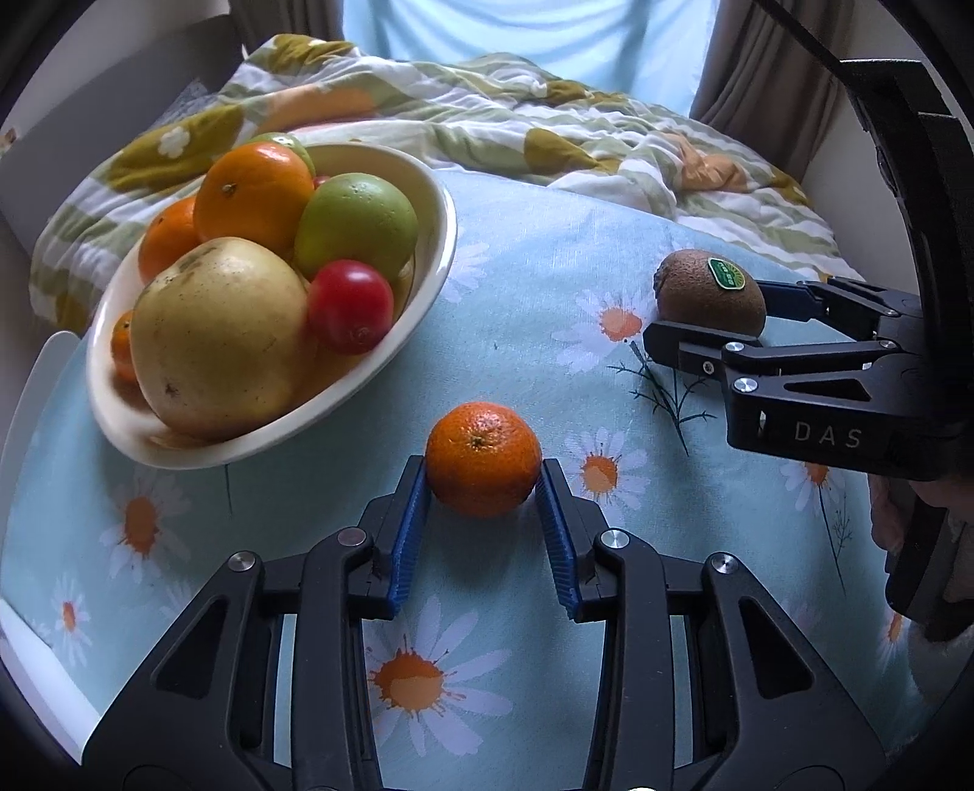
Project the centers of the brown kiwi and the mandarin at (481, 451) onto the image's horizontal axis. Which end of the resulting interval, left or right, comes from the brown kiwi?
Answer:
Right
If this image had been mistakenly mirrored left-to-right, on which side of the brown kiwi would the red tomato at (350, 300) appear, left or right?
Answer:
Right
